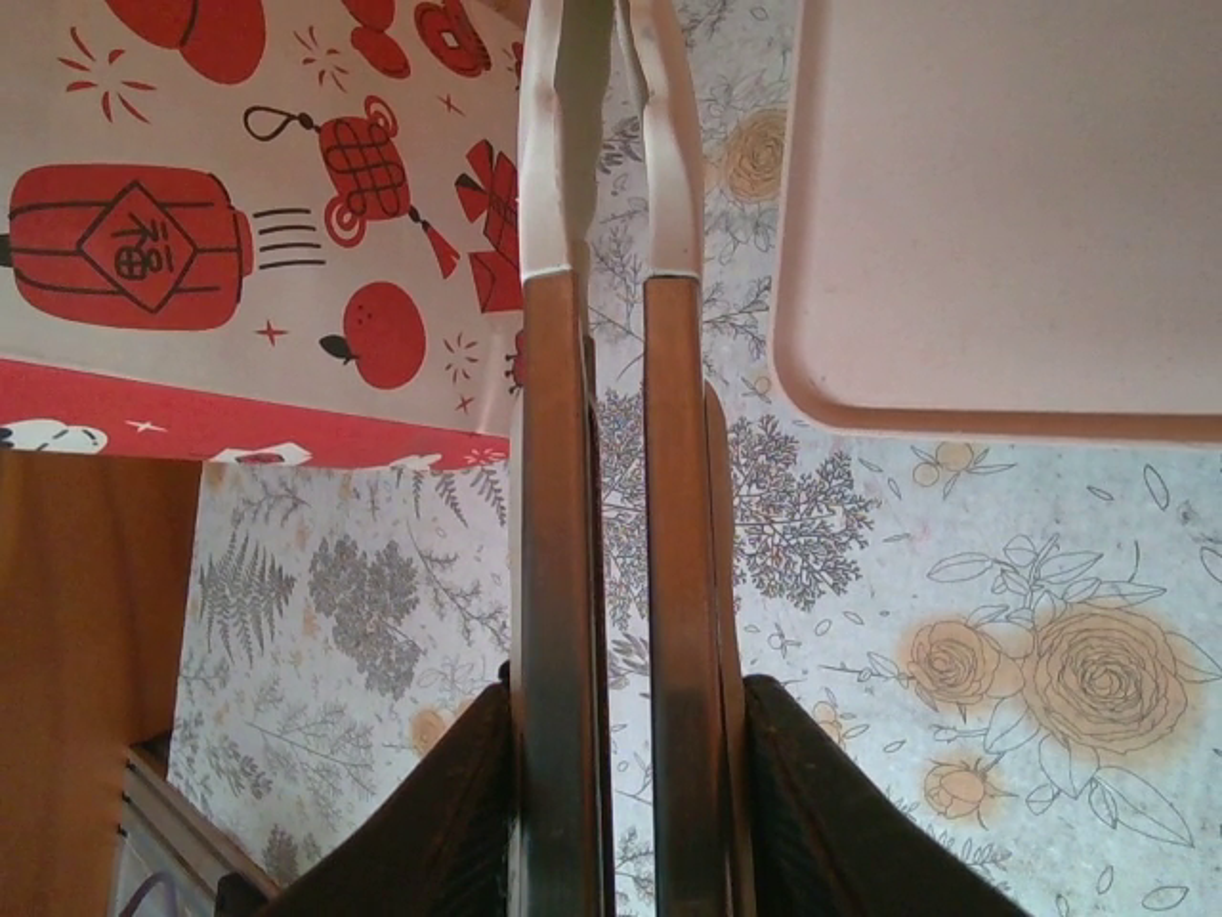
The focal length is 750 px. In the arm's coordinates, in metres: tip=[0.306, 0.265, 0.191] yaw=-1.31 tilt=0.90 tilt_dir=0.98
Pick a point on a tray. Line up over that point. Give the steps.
Tray: at (1003, 205)
Where the gripper would land: (991, 633)
Offset right in the picture ≈ 0.017 m
Offset up in the picture ≈ 0.134 m
Picture right, in the arm's axes = (cos(yaw), sin(yaw)) = (cos(-1.31), sin(-1.31)) = (0.258, -0.966)
Picture up, in the arm's axes = (-sin(yaw), cos(yaw)) = (0.966, 0.258)
Move = offset right · picture right + offset up · picture up = 0.017 · (0.258, -0.966) + 0.134 · (0.966, 0.258) = (0.134, 0.018) m
Goal = tip + move = (0.306, 0.265) + (0.134, 0.018) = (0.440, 0.283) m
Distance to move = √(0.134² + 0.018²) = 0.135 m
Lined up before moving (within 0.02 m)? 0.135 ≥ 0.02, so no
